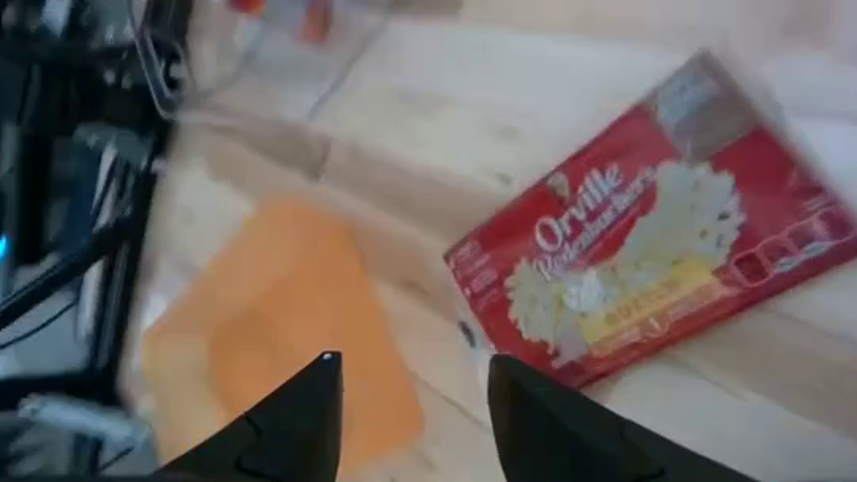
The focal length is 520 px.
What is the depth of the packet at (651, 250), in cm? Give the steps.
Actual span ≈ 10.2 cm
Opposite edges: (575, 153), (710, 325)
Apparent span = √((710 - 575)² + (325 - 153)²) = 219 px
Depth = focal length · actual span / apparent span = 520 · 10.2 / 219 = 24.2 cm
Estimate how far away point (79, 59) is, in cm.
52.9
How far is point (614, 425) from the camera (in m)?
0.073
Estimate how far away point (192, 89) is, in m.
0.565
